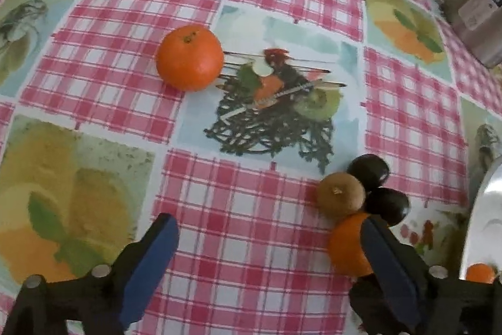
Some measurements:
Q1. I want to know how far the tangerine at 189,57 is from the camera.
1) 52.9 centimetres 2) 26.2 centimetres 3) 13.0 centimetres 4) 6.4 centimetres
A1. 3)

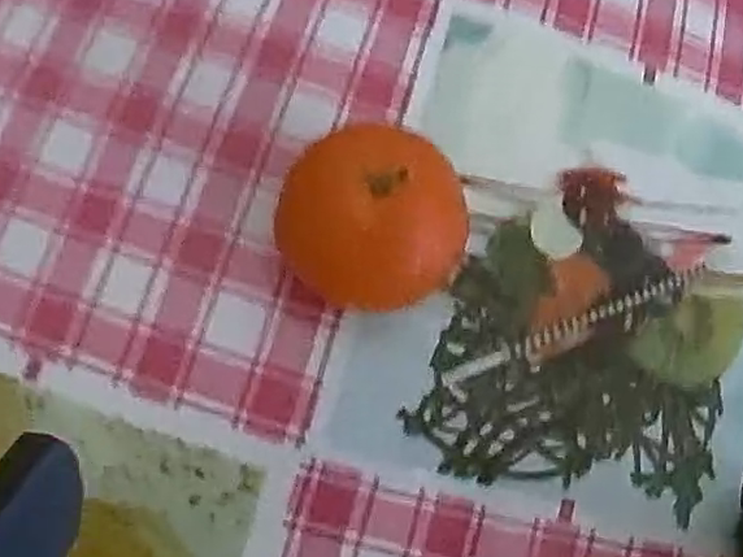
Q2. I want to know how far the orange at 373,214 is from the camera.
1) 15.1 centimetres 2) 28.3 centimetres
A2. 1)

